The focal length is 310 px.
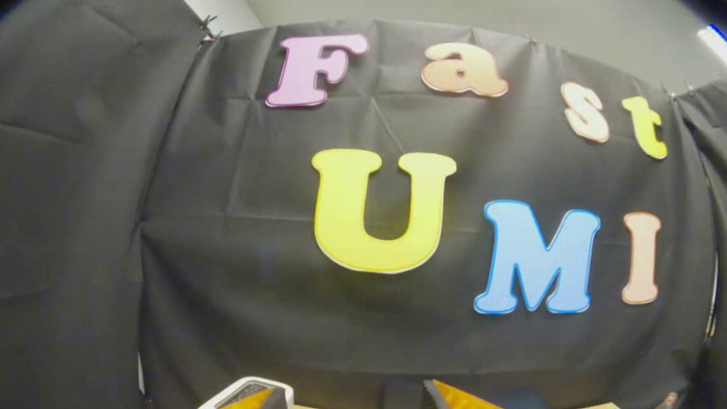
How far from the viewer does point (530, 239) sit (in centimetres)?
69.6

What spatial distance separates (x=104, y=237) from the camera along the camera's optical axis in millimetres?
562

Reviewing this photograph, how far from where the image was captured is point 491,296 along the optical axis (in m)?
0.674

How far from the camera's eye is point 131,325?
0.597m

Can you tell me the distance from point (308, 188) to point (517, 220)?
540mm

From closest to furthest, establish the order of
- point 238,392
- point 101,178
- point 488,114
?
point 238,392, point 101,178, point 488,114

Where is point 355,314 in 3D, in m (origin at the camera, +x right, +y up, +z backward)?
(-0.018, -0.298, -0.685)

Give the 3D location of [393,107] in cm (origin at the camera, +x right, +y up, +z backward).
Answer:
(8.6, 31.3, -82.4)

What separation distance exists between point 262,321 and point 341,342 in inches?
8.38

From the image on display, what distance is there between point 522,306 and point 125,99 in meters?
1.247

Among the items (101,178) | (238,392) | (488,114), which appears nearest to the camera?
(238,392)

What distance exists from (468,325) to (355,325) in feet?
0.919

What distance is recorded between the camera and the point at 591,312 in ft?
2.084

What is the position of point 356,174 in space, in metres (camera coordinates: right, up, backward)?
(-0.018, 0.088, -0.774)

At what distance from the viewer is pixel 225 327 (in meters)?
0.691

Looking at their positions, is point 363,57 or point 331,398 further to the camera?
point 363,57

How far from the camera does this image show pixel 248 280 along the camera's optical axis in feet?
2.348

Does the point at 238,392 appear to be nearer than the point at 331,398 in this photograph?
Yes

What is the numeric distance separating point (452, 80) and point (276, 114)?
53.0cm

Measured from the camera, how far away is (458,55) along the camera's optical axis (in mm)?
864

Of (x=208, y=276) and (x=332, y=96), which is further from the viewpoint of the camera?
(x=332, y=96)

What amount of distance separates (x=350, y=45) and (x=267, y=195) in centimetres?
63.2

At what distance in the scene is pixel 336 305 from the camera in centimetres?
69.2
